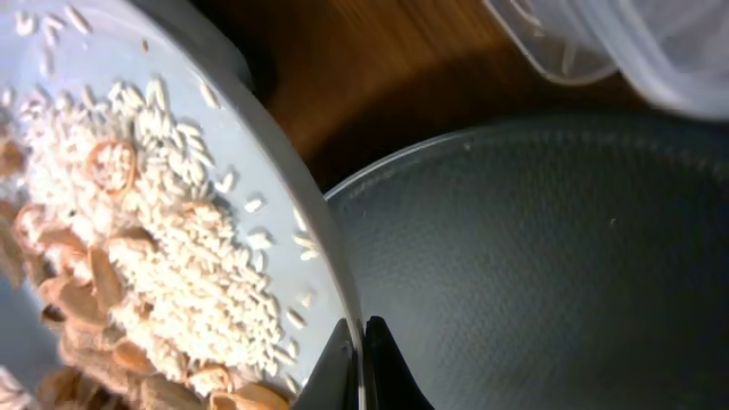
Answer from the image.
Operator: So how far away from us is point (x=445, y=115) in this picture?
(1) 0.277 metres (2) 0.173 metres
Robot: (2)
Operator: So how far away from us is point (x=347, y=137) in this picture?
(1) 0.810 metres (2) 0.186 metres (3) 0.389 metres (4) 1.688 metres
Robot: (2)
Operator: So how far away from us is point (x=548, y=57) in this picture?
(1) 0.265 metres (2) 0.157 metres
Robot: (2)
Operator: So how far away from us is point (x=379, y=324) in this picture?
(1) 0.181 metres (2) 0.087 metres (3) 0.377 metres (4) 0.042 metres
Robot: (2)
